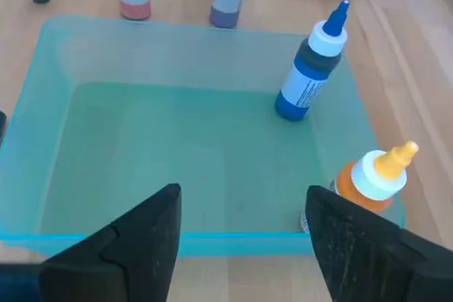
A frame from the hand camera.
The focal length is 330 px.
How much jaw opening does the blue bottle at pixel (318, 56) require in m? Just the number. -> 0.033
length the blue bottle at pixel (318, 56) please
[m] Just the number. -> 0.117
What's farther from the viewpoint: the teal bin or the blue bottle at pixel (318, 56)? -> teal bin
